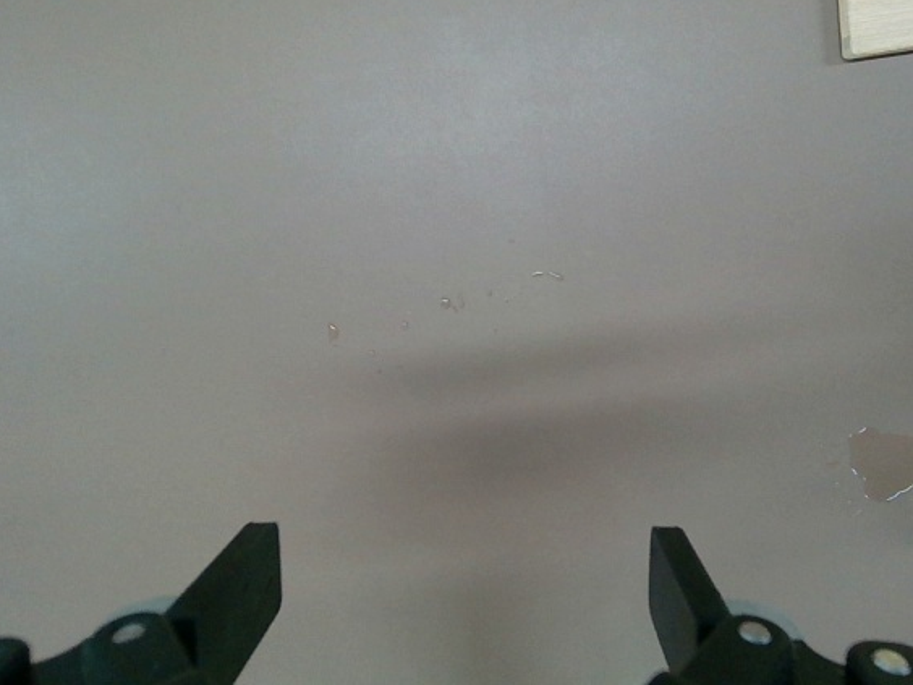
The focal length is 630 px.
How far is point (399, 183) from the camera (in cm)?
53.1
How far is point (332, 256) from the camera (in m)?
0.543
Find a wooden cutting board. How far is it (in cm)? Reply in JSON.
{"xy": [902, 4], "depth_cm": 49.2}
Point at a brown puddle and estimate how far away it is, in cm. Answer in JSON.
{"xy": [896, 465], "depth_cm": 55.2}
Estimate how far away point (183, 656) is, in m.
0.103
